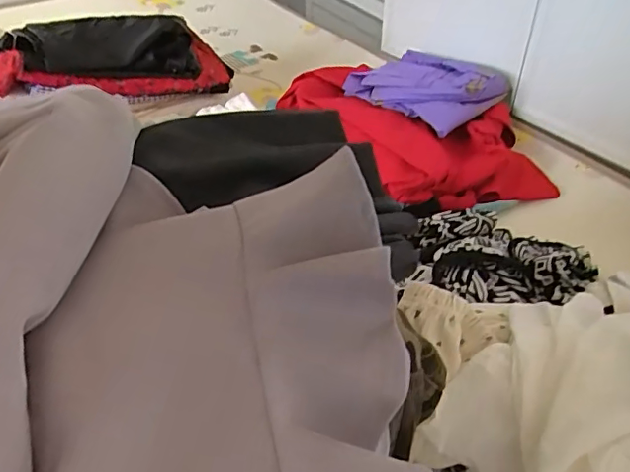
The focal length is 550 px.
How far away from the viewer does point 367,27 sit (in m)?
1.82

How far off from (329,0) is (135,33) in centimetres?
103.4

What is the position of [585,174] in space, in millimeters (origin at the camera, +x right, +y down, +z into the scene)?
(465, -106, 943)

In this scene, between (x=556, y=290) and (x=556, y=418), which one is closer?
(x=556, y=418)

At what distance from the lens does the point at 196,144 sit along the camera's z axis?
37.6 cm

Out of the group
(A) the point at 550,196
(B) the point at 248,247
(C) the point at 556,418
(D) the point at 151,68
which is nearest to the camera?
(B) the point at 248,247

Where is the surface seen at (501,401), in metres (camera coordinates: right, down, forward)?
(0.144, 0.127, 0.422)

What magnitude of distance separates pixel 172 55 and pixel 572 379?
93.9 centimetres

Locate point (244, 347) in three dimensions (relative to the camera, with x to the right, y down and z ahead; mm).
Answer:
(-31, 49, 243)

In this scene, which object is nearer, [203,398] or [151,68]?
[203,398]

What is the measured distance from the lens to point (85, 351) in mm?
243

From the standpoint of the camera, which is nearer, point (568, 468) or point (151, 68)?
point (568, 468)

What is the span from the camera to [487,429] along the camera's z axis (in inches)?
16.64

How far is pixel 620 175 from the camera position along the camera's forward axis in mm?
905

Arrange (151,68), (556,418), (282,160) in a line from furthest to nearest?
(151,68)
(556,418)
(282,160)

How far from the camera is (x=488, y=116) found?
3.285 ft

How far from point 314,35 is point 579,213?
945mm

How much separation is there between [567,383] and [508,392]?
4.2 cm

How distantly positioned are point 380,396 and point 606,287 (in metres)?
0.44

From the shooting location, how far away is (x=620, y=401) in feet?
1.26

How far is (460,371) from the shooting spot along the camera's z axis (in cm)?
44.8

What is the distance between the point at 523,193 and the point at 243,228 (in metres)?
0.76

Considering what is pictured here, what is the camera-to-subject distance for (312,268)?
251 mm
